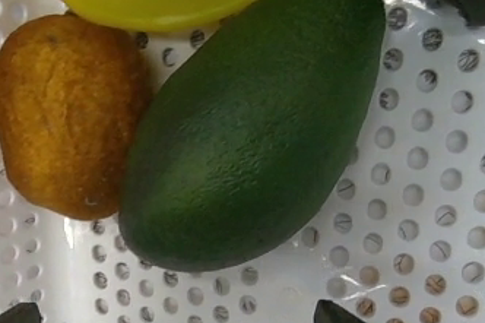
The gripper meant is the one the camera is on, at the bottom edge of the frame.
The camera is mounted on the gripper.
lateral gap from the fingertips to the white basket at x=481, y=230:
10 cm right
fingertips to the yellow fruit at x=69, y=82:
8 cm
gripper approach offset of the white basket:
4 cm
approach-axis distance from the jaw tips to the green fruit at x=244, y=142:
3 cm
